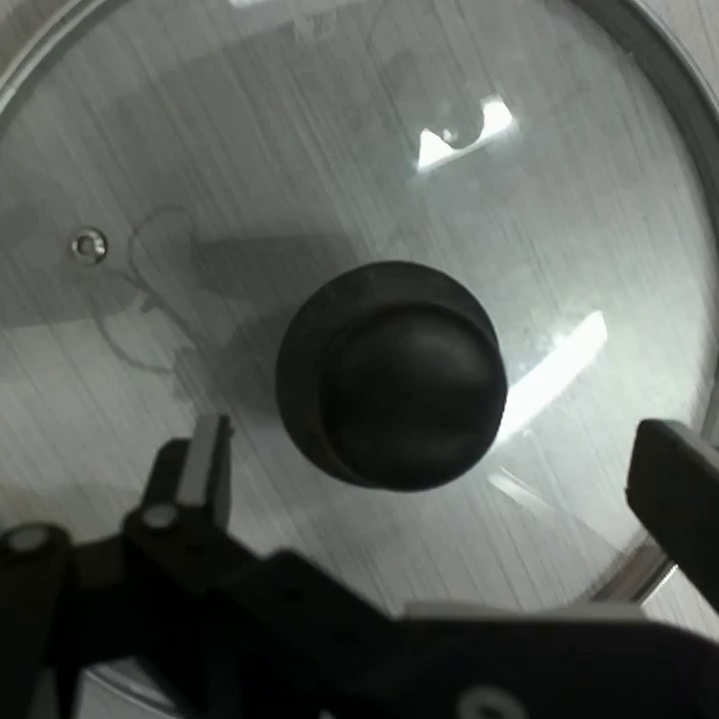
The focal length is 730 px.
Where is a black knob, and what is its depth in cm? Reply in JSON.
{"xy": [388, 365], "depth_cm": 16.2}
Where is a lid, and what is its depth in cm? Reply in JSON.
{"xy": [242, 148], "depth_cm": 20.8}
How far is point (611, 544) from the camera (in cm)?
24.3
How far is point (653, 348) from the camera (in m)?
0.232
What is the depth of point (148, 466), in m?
0.222
